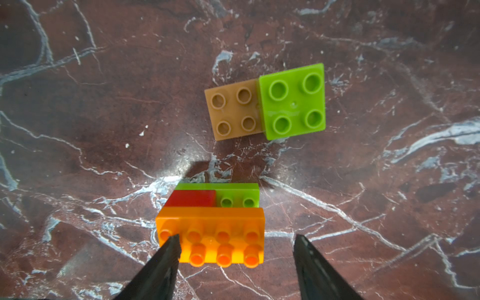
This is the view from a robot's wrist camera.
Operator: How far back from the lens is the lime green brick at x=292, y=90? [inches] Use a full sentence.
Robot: The distance from the camera to the lime green brick at x=292, y=90 is 3.3 inches.
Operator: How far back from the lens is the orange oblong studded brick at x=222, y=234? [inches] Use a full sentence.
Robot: The distance from the camera to the orange oblong studded brick at x=222, y=234 is 3.9 inches.
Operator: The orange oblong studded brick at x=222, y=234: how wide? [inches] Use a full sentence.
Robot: The width of the orange oblong studded brick at x=222, y=234 is 1.2 inches.
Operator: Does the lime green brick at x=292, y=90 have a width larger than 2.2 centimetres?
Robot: yep
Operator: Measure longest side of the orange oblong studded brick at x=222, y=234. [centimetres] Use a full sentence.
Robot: The longest visible dimension of the orange oblong studded brick at x=222, y=234 is 6.3 centimetres.
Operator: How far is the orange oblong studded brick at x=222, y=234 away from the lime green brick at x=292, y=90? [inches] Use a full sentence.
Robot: The lime green brick at x=292, y=90 lies at a distance from the orange oblong studded brick at x=222, y=234 of about 3.3 inches.
